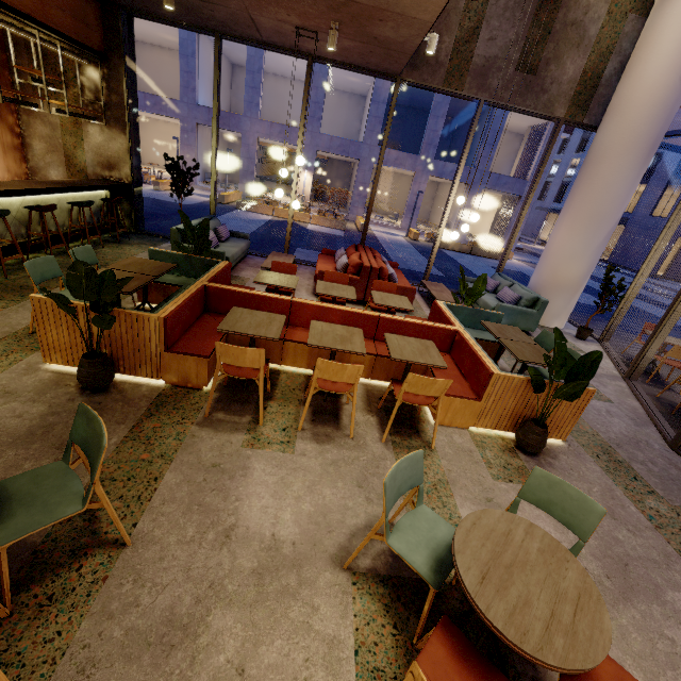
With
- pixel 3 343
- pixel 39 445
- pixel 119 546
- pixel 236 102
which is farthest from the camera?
pixel 236 102

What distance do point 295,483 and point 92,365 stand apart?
228cm

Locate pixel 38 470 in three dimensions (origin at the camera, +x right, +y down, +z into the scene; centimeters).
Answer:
(-183, 79, 207)

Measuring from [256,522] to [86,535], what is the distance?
109cm

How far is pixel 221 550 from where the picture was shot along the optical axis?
2.31 meters

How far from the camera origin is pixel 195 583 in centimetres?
211

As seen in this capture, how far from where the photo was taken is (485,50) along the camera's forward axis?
7441 mm

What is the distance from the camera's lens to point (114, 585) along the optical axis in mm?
2016

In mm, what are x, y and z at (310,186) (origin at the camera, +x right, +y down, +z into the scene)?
(-2143, -10866, 24062)

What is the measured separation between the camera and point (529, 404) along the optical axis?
3.96 meters

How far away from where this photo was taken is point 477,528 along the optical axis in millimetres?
1949

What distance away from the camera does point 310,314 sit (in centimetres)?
462

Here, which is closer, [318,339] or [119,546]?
[119,546]

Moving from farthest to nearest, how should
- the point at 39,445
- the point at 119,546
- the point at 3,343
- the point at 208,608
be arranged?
1. the point at 3,343
2. the point at 39,445
3. the point at 119,546
4. the point at 208,608

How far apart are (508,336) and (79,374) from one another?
5318mm

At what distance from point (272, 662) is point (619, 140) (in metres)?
9.90

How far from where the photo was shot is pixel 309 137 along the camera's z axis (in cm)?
2275

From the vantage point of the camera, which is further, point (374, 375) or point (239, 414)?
point (374, 375)

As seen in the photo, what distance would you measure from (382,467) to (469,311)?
3.68m

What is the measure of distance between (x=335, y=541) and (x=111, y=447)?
2019 millimetres

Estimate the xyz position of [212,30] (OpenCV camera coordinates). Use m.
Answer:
(-2.72, -6.57, 7.21)

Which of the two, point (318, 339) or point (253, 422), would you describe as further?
point (318, 339)

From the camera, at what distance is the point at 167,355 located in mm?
3602
